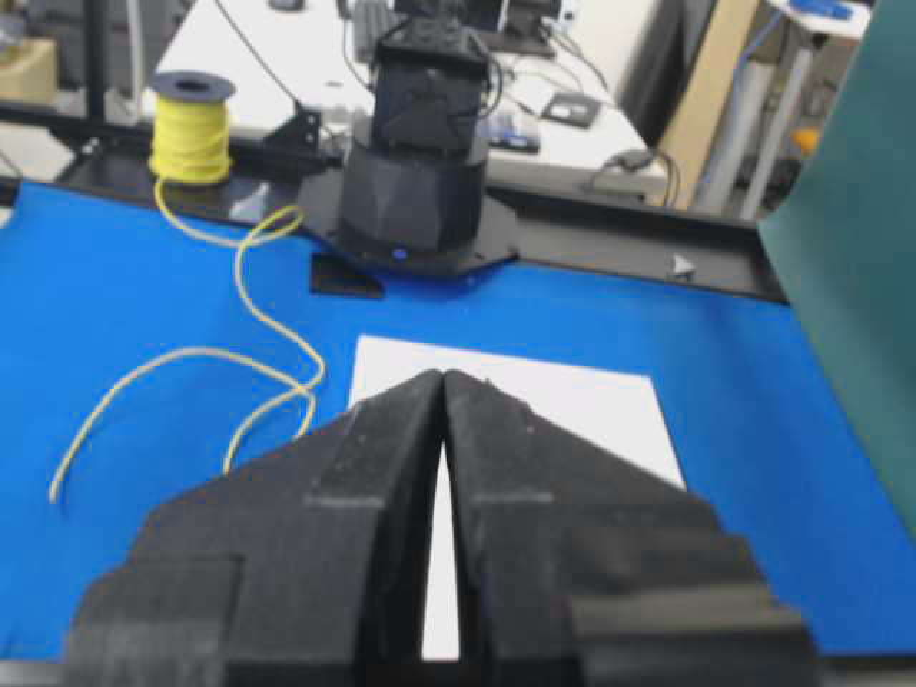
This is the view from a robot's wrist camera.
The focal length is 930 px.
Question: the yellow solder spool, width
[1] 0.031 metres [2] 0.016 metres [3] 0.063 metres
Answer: [3]

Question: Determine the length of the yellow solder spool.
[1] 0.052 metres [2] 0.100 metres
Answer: [2]

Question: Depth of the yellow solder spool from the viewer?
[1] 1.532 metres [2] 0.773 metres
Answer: [2]

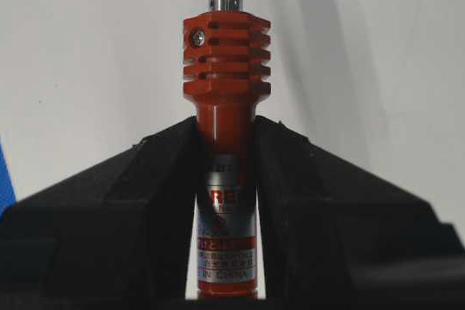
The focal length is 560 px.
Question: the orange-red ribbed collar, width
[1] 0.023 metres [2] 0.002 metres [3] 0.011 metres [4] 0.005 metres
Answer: [1]

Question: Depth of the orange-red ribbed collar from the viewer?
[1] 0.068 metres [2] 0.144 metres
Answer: [2]

